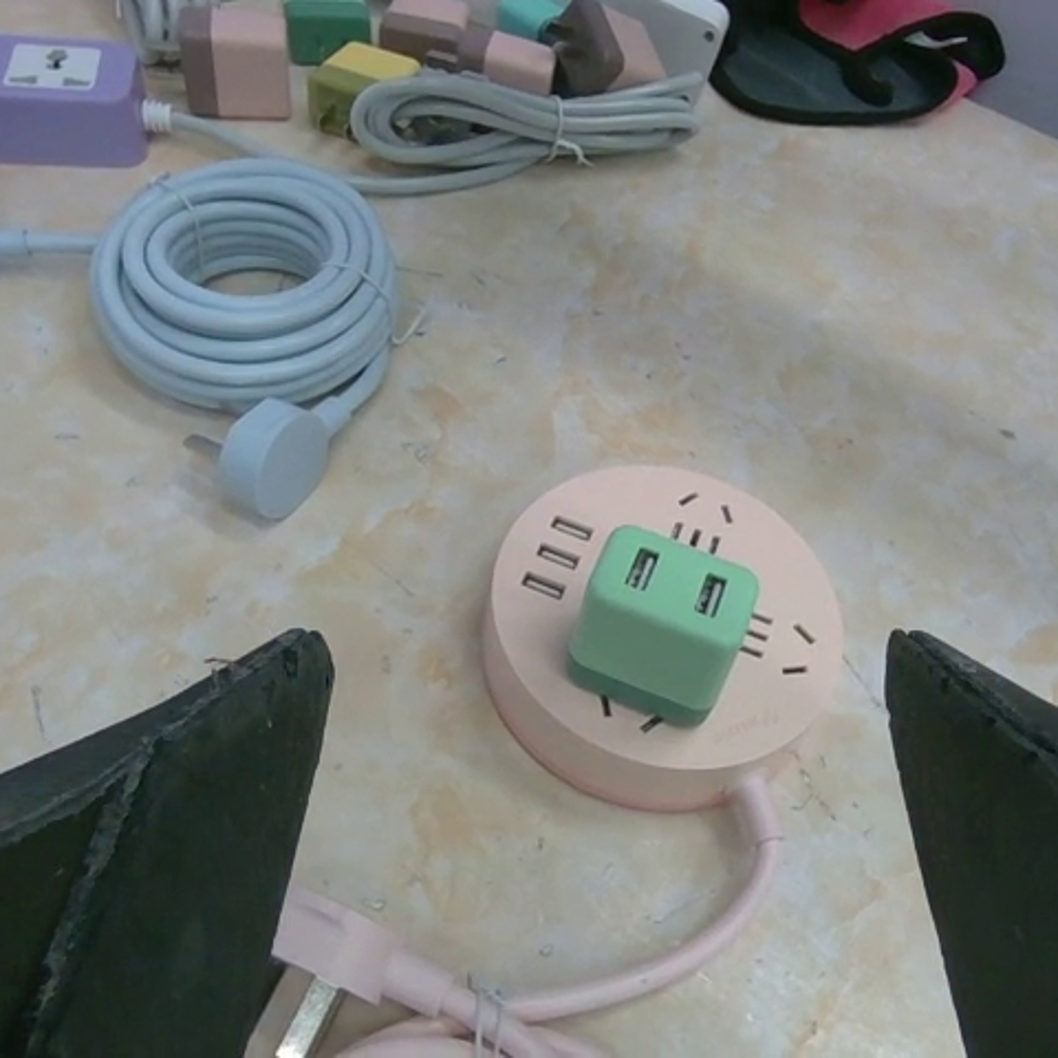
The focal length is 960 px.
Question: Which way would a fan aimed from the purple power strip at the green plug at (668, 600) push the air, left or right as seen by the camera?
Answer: right

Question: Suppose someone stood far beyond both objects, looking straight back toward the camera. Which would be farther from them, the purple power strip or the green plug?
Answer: the green plug

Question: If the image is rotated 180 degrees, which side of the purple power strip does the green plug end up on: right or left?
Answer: left

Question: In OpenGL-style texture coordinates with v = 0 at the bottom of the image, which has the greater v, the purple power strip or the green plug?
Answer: the purple power strip

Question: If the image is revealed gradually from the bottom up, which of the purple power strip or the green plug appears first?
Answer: the green plug

